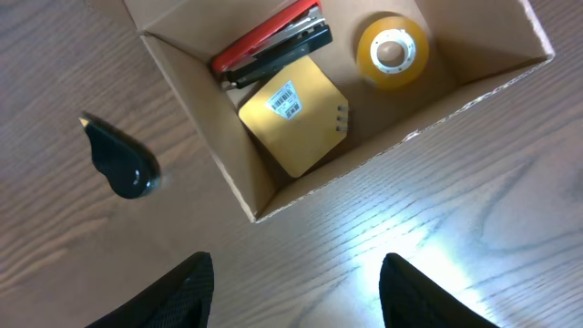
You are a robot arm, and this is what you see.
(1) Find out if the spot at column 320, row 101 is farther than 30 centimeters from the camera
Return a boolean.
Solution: False
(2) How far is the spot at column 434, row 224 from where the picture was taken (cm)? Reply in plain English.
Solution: It's 26.9 centimeters away.
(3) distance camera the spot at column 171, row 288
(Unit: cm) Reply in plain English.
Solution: That's 6.8 centimeters.
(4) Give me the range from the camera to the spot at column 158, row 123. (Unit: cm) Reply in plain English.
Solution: Maybe 28.5 centimeters.
